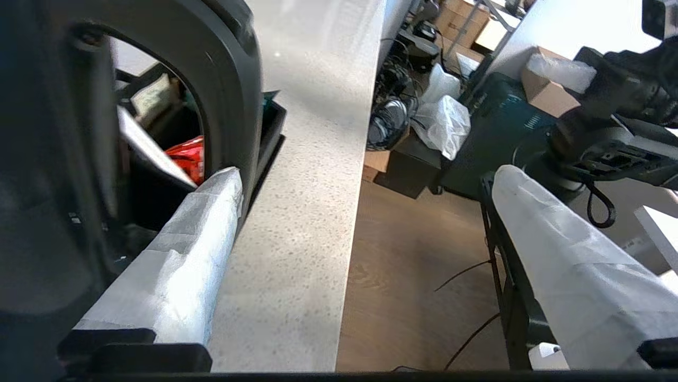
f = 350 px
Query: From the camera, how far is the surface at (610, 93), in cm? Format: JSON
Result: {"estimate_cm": 37.9}
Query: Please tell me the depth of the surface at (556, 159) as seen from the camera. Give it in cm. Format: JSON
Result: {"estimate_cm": 46.4}
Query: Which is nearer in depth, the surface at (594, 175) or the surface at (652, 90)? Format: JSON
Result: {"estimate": "surface at (652, 90)"}
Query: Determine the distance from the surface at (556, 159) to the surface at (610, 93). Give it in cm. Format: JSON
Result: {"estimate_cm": 10.6}
